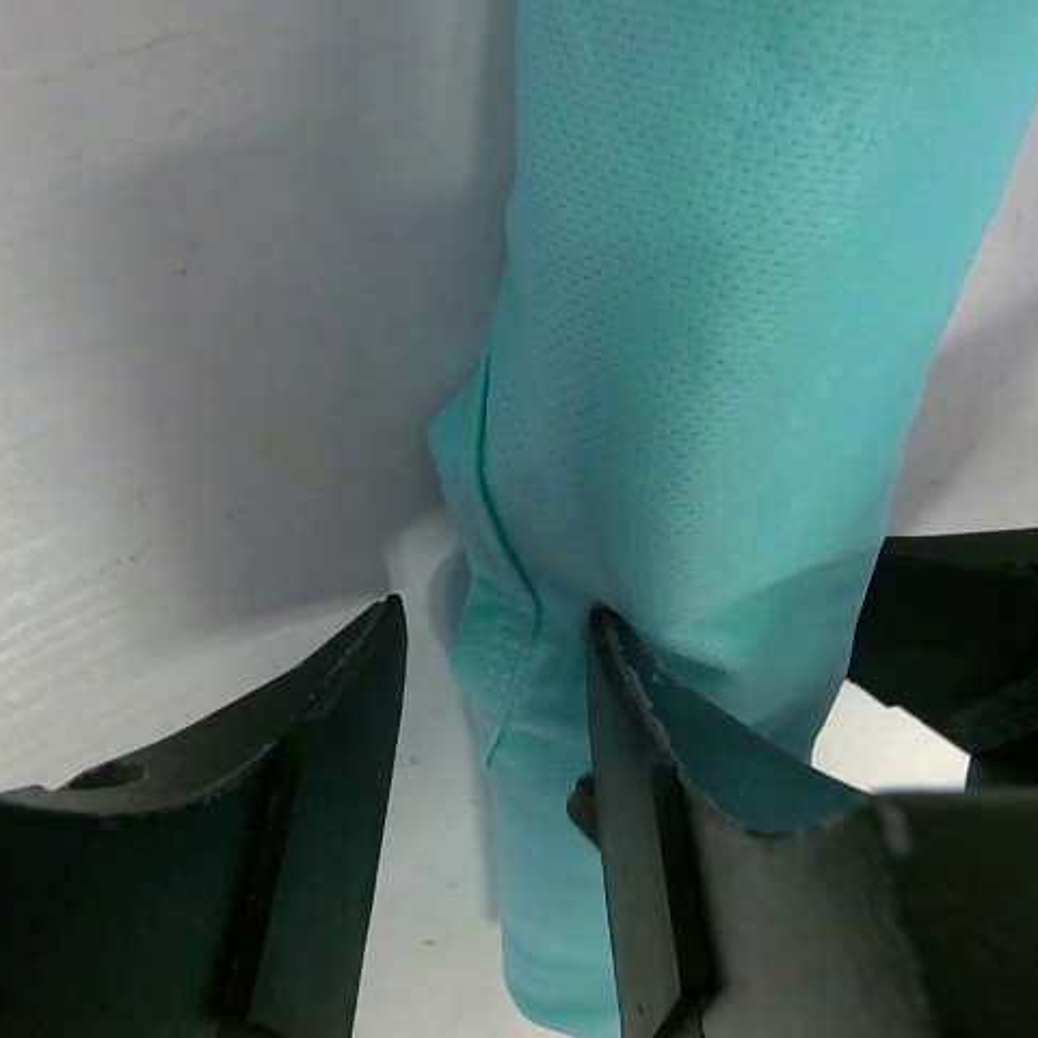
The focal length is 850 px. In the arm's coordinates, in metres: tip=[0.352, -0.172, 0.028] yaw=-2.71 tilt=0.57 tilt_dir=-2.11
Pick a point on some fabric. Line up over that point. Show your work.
Fabric: pixel (760, 182)
Where the gripper would land: (473, 596)
Offset right in the picture ≈ 0.031 m
Offset up in the picture ≈ 0.075 m
Picture right, in the arm's axes = (cos(yaw), sin(yaw)) = (cos(-2.71), sin(-2.71)) = (-0.908, -0.418)
Picture up, in the arm's axes = (-sin(yaw), cos(yaw)) = (0.418, -0.908)
Move = offset right * picture right + offset up * picture up = 0.031 * (-0.908, -0.418) + 0.075 * (0.418, -0.908) = (0.003, -0.081) m
New position = tip + move = (0.352, -0.172) + (0.003, -0.081) = (0.355, -0.253) m
Length of the move = sqrt(0.003^2 + (-0.081)^2) = 0.081 m
Lined up already (within 0.02 m)? 0.081 >= 0.02, so no
